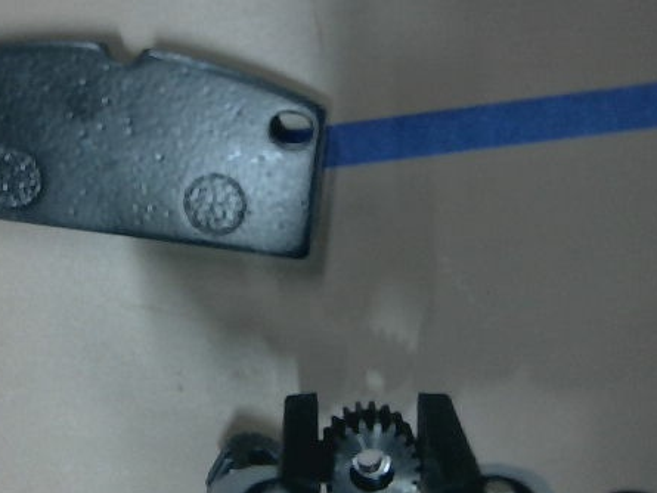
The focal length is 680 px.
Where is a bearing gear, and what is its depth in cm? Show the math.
Position in the image: (371, 440)
Opposite edges: (334, 461), (417, 455)
Size in the image = √((417 - 334)² + (461 - 455)²) = 83 px
Real size ≈ 1.8 cm
Depth = focal length · real size / size in the image = 680 · 1.8 / 83 = 14.7 cm
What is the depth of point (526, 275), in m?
0.163
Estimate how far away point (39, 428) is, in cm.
17.8
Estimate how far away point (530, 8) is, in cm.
14.9
